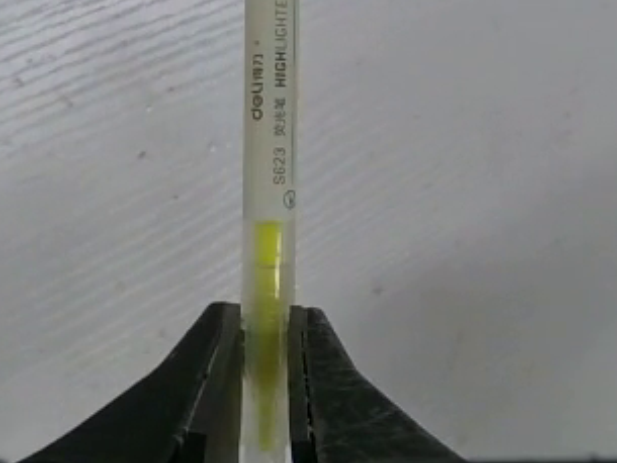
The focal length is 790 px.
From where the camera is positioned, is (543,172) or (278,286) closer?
(278,286)

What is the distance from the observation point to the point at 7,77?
8.41 inches

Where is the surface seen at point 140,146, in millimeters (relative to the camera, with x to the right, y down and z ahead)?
(-48, -24, 226)

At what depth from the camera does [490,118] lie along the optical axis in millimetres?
270

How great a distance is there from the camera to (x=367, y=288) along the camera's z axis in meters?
0.248

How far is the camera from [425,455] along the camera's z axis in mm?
79

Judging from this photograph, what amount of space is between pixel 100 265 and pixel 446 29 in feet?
0.452

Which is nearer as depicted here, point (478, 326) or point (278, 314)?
point (278, 314)

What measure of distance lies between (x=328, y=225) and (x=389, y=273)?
2.6cm

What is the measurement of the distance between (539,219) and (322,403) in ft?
0.648

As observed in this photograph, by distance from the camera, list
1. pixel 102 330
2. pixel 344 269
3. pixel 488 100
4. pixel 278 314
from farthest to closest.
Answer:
pixel 488 100, pixel 344 269, pixel 102 330, pixel 278 314

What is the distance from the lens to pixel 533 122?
0.906 feet

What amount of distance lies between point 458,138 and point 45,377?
149mm

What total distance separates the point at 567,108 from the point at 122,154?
158 millimetres

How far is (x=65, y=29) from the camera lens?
0.723 feet

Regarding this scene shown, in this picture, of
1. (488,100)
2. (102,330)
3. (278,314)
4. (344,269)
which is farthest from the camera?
(488,100)

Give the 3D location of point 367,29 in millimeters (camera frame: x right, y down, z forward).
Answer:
(19, -65, 255)

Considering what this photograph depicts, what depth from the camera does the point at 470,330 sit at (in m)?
0.261

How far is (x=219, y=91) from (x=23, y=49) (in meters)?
0.056

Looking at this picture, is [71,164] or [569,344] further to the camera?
[569,344]

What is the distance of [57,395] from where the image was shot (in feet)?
0.698

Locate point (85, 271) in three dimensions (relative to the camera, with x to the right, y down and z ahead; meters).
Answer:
(-0.061, 0.011, 0.218)

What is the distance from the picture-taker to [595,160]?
0.935ft
